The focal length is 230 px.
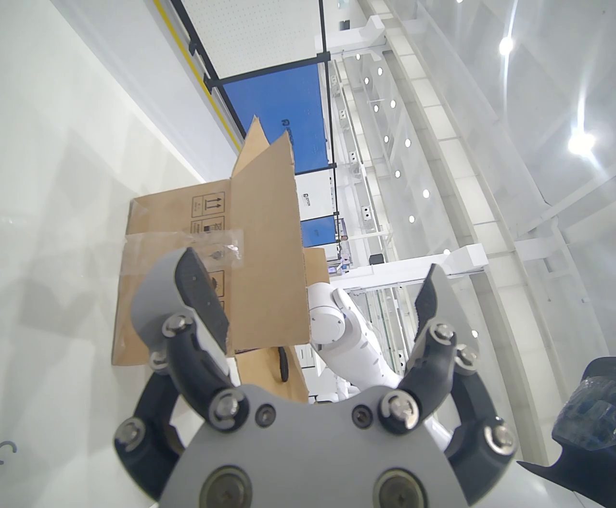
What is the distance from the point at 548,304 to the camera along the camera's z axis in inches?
147.72

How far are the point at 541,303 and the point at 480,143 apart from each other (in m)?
3.283

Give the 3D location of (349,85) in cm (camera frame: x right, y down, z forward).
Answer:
(113.7, -541.6, 721.2)

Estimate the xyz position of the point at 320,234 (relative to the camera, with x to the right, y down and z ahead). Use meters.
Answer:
(0.142, -0.391, 4.553)

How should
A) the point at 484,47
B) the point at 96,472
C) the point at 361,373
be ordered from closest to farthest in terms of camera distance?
the point at 96,472 → the point at 361,373 → the point at 484,47

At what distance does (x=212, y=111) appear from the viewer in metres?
2.101

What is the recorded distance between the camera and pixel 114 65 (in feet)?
3.423

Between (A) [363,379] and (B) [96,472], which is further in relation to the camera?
(A) [363,379]

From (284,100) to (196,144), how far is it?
3.576 feet

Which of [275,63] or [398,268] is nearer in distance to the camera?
[275,63]

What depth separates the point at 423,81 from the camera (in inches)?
212.71

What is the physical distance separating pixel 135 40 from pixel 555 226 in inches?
218.22

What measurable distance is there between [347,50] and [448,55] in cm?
262.6

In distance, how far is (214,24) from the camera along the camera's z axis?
1.664 m

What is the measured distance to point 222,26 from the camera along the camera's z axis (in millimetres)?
1684

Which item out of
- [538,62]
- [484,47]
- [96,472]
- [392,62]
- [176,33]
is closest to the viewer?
[96,472]

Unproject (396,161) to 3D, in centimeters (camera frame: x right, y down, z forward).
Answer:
(242.7, -272.7, 669.5)

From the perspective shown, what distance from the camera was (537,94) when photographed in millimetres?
3228

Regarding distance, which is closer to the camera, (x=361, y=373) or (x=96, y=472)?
(x=96, y=472)

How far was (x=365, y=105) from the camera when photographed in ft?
23.628

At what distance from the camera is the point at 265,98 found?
7.395 ft

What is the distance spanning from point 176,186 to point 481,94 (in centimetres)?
595.4

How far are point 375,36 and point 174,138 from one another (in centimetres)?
694.6
